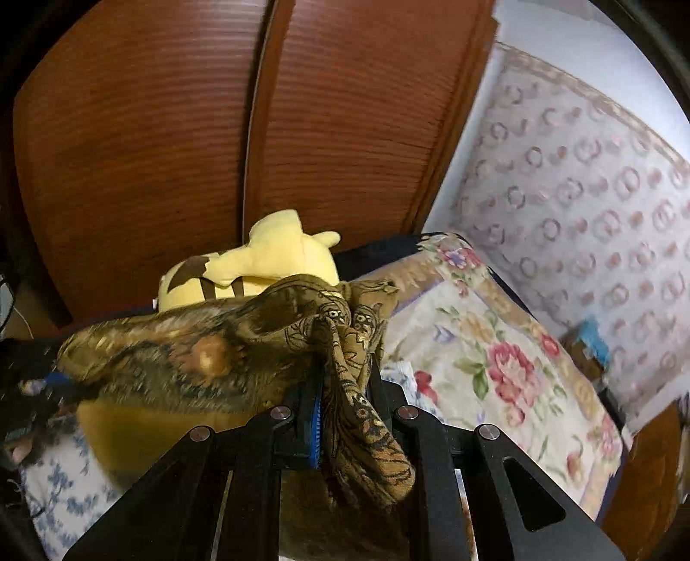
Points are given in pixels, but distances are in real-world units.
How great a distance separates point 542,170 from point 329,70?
146.2 cm

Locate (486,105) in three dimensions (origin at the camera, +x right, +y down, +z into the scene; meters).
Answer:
(0.984, -1.315, 1.314)

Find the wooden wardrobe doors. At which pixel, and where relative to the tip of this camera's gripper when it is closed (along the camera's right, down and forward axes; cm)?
[216, 130], offset (-28.1, -40.7, 34.1)

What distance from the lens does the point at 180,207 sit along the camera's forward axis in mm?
551

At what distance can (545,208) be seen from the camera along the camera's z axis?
1.262 m

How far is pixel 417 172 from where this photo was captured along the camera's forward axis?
93.1 cm

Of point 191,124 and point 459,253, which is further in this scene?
point 459,253

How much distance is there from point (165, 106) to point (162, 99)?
0.062 ft

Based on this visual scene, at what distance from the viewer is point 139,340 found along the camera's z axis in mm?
187

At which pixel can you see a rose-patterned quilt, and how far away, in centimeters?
[487,354], 76.5 centimeters

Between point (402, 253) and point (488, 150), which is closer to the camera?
point (402, 253)

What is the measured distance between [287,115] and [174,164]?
0.285m

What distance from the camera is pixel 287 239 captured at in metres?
0.501

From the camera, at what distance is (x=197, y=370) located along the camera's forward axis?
19.6 centimetres

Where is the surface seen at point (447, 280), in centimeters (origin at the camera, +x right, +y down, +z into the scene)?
(38.8, -6.2, 95.6)

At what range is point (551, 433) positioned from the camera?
591 millimetres

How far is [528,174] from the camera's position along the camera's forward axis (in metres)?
1.278

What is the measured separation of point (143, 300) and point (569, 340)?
6.564 ft
